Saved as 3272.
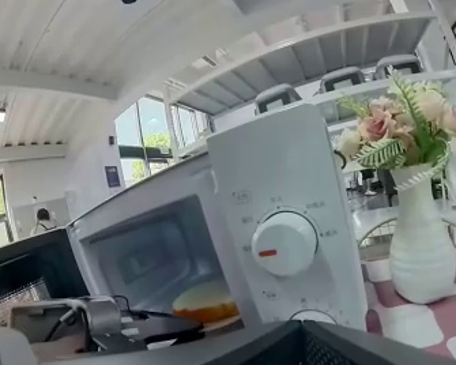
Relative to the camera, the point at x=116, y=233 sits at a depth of 394mm.
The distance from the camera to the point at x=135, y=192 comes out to 233mm.
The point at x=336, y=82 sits 1168mm from the camera.
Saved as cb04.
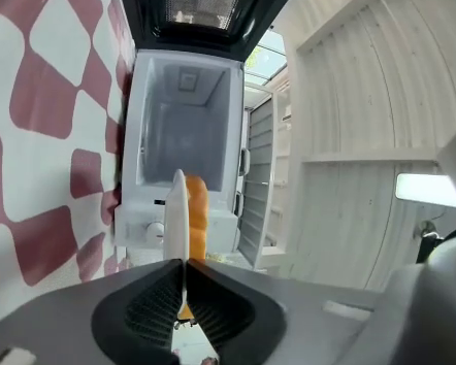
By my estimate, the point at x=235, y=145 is 321mm from the camera.
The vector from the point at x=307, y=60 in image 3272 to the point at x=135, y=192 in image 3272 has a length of 1545mm.
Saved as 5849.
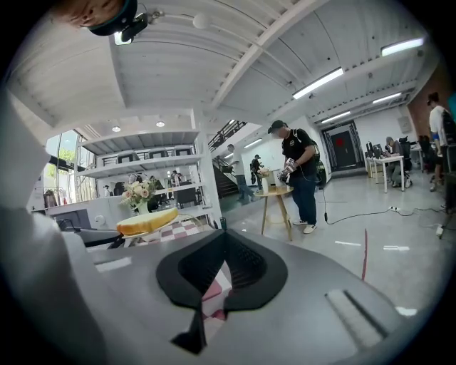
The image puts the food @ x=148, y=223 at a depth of 156mm.
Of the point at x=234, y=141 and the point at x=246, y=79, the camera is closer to the point at x=246, y=79.
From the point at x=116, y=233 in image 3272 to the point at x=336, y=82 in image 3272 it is 1389mm.
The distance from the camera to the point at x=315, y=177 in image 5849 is 1130mm.
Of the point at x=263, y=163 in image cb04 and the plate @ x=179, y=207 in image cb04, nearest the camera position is the plate @ x=179, y=207 in image cb04.
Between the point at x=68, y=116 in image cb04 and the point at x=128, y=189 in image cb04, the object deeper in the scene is the point at x=128, y=189 in image cb04.
